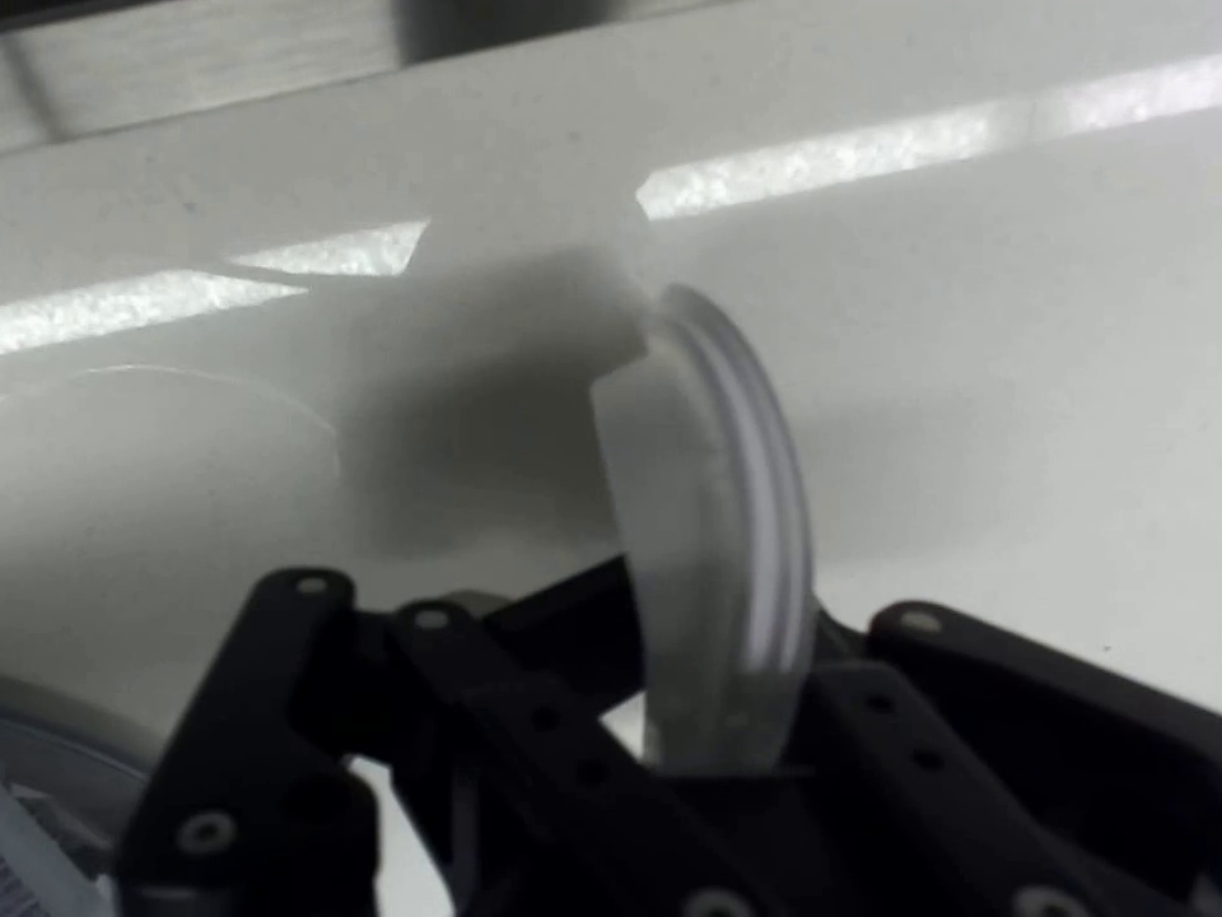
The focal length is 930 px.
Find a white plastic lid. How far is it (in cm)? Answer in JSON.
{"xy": [742, 660], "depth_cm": 11.8}
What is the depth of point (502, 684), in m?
0.108
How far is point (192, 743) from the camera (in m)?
0.098
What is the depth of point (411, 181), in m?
0.152
